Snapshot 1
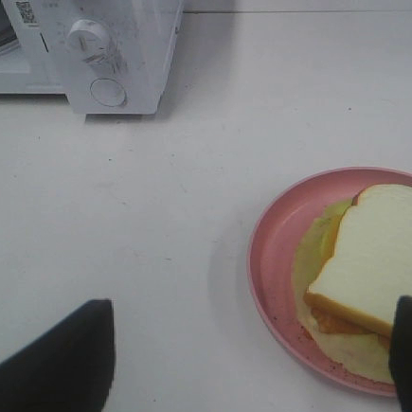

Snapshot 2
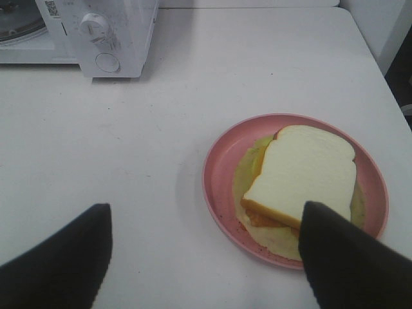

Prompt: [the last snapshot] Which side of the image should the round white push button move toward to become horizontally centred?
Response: right

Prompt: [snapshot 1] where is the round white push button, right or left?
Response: left

